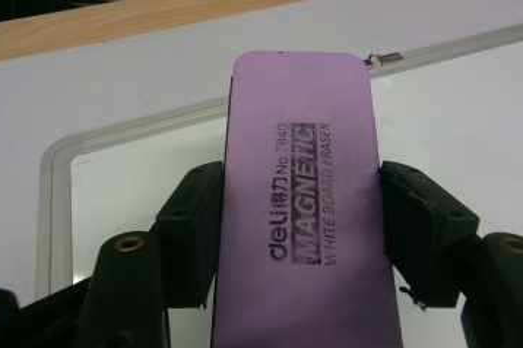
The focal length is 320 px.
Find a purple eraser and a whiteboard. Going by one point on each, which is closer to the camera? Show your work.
Purple eraser: at (307, 297), depth ≈ 7.8 cm
Whiteboard: at (479, 120), depth ≈ 21.3 cm
Depths: 7.8 < 21.3
Closer to the camera: purple eraser
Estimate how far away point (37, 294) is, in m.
0.16
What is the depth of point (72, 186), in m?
0.19
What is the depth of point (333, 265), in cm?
8.2
